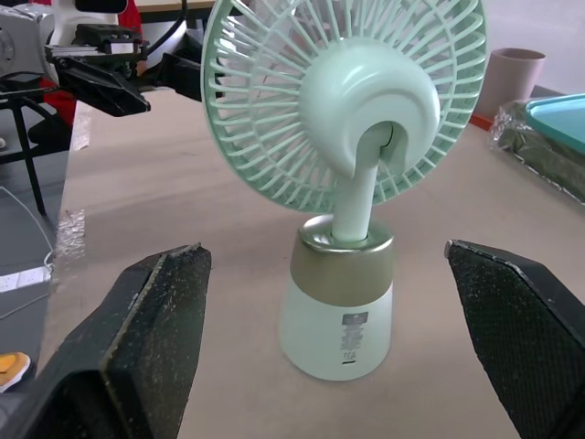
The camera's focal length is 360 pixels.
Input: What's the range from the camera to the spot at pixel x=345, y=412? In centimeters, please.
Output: 21.4 cm
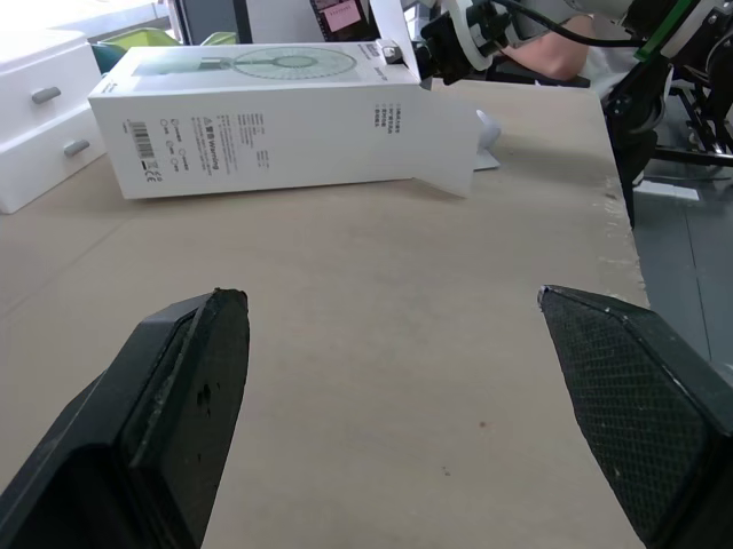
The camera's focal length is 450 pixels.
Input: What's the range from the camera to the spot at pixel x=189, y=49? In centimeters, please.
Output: 43.1 cm
